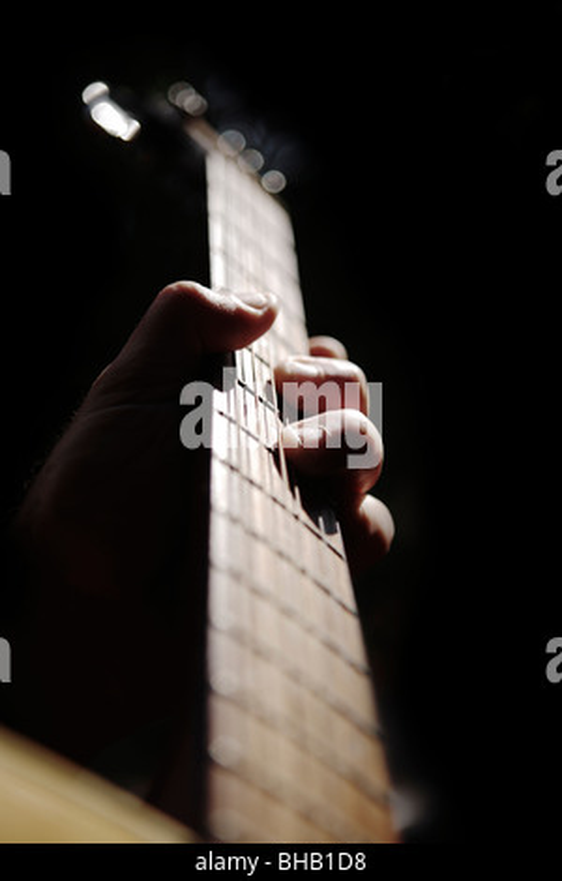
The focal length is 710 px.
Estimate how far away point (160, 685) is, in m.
0.260
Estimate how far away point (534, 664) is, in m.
0.371
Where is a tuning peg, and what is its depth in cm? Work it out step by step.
Pixel: (109, 113)
Edge pixels: (87, 87), (132, 139)
Apparent size = sqrt((132 - 87)^2 + (139 - 87)^2) = 69 px
True size ≈ 3.5 cm
Depth = focal length * true size / apparent size = 710 * 3.5 / 69 = 36.0 cm
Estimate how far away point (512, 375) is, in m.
0.404
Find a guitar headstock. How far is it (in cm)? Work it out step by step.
Pixel: (175, 124)
Edge pixels: (83, 90), (285, 177)
Apparent size = sqrt((285 - 83)^2 + (177 - 90)^2) = 220 px
True size ≈ 11.9 cm
Depth = focal length * true size / apparent size = 710 * 11.9 / 220 = 38.4 cm
